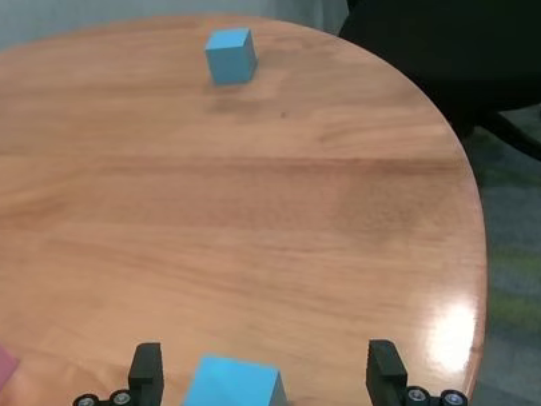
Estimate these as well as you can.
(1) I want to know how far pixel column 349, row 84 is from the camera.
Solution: It's about 0.374 meters away.
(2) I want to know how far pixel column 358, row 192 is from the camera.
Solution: It's about 0.290 meters away.
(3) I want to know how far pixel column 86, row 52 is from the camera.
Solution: It's about 0.498 meters away.
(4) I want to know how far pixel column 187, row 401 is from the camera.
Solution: It's about 0.179 meters away.
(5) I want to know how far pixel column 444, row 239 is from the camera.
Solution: It's about 0.256 meters away.
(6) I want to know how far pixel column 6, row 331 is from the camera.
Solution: It's about 0.253 meters away.
